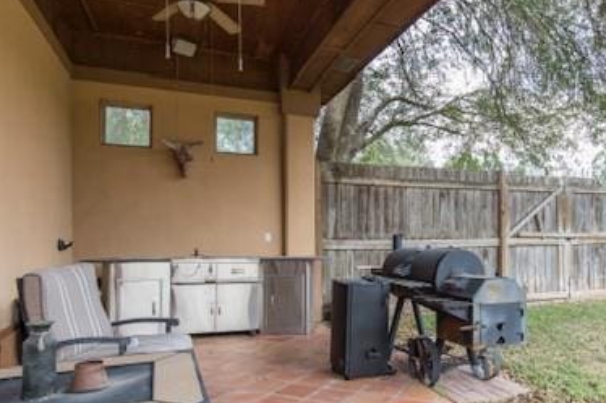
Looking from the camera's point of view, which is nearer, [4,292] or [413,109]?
[4,292]

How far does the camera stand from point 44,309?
2.98m

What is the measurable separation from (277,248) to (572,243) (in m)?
4.52

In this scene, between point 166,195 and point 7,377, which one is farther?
point 166,195

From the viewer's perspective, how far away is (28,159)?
4.01m

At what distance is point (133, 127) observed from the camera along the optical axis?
19.2 ft

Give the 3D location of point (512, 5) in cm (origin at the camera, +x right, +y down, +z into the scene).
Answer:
(259, -241, 554)

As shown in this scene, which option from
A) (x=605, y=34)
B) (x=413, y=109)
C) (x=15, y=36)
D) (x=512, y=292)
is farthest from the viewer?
(x=413, y=109)

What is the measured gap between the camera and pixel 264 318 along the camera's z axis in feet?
17.2

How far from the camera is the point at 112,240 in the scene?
564 centimetres

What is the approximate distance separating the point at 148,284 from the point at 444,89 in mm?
5622

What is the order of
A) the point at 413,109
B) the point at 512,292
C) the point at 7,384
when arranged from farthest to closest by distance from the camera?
the point at 413,109 → the point at 512,292 → the point at 7,384

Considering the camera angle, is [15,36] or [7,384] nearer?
[7,384]

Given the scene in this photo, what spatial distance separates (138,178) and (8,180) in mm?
2198

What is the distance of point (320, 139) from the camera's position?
8.75 m

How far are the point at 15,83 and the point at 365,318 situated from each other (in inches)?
119

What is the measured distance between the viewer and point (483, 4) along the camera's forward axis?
6.02m

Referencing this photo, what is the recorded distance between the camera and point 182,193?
582cm

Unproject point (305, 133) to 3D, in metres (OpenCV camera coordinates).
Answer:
(0.07, -0.84, 6.00)

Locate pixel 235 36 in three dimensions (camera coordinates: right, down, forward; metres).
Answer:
(-0.70, -1.84, 5.61)

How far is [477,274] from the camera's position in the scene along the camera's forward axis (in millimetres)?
3429

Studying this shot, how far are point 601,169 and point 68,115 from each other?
12538mm

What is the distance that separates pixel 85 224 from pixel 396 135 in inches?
250
